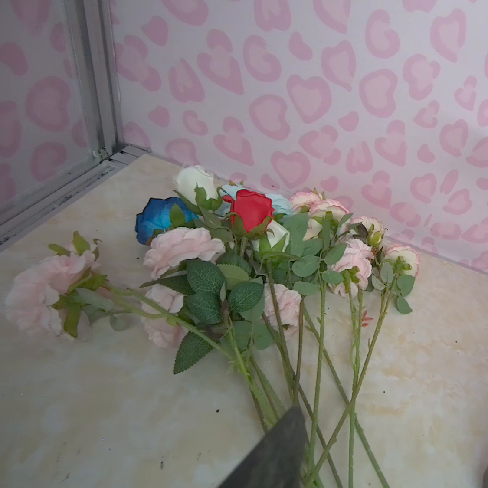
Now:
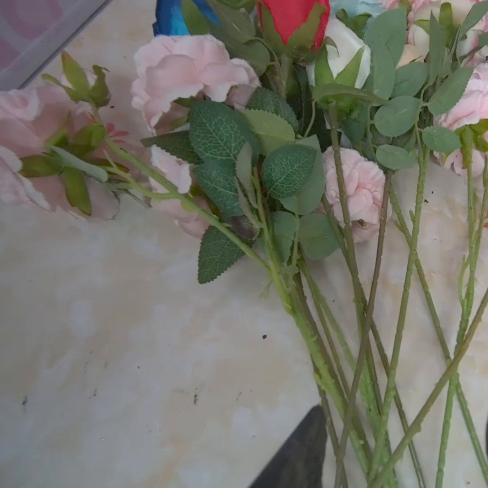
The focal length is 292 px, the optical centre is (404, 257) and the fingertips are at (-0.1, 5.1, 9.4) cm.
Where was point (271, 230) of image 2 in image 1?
[233, 332]
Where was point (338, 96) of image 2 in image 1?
[273, 256]
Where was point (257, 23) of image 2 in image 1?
[225, 220]
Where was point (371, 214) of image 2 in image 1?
[293, 320]
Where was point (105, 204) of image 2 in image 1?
[84, 330]
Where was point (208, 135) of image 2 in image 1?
[199, 278]
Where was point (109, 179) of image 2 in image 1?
[111, 308]
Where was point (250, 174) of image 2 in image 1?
[225, 298]
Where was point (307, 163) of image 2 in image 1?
[259, 291]
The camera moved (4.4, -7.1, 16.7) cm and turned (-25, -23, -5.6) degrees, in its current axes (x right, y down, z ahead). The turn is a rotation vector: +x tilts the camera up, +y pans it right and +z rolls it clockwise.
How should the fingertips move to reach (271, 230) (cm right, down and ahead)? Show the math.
In image 1: (233, 332)
Lens distortion: small
Corrected for the turn = (233, 332) rotated by (25, 23, 5.6) degrees = (368, 190)
Parallax in x = 368 - 271 = 97 px
Pixels from centre = 368 - 404 = -36 px
Depth = (focal length × move right - pixels from centre × move ahead) / parallax = (292 × 4.4 - (-36) × 16.7) / 97 = (1284.8 - (-601.2)) / 97 = 1886 / 97 = 19.4 cm
Right of the camera ≈ -8.8 cm
Down from the camera ≈ -1.6 cm
From the fingertips = (right, down, depth) - fingertips = (-8.8, -1.6, 19.4) - (-0.1, 5.1, 9.4) = (-8.7, -6.7, 10.0) cm
Would the fingertips close on that exact spot? no
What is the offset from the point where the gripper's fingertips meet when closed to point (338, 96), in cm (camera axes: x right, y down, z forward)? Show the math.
In image 1: (273, 256)
Lens distortion: small
Corrected for the turn = (273, 256) rotated by (25, 23, 5.6) degrees = (400, 117)
Parallax in x = 400 - 338 = 62 px
Pixels from centre = 400 - 404 = -4 px
Depth = (focal length × move right - pixels from centre × move ahead) / parallax = (292 × 4.4 - (-4) × 16.7) / 62 = (1284.8 - (-66.8)) / 62 = 1351.6 / 62 = 21.8 cm
Right of the camera ≈ -4.8 cm
Down from the camera ≈ -11.2 cm
From the fingertips = (right, down, depth) - fingertips = (-4.8, -11.2, 21.8) - (-0.1, 5.1, 9.4) = (-4.7, -16.3, 12.4) cm
Would the fingertips close on that exact spot? no
